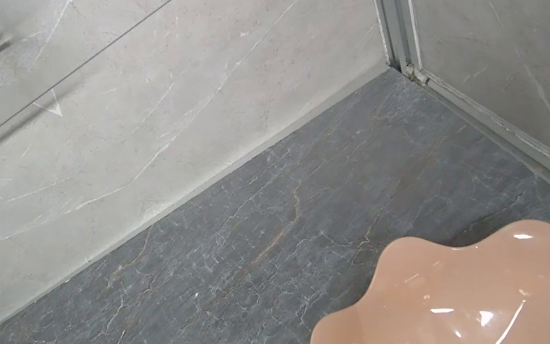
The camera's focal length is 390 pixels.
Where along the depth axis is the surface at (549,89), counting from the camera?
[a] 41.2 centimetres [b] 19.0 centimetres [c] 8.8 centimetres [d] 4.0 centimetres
a

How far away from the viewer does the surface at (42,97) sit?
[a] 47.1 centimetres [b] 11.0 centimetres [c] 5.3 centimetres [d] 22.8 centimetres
a

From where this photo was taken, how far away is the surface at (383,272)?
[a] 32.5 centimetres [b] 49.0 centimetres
a

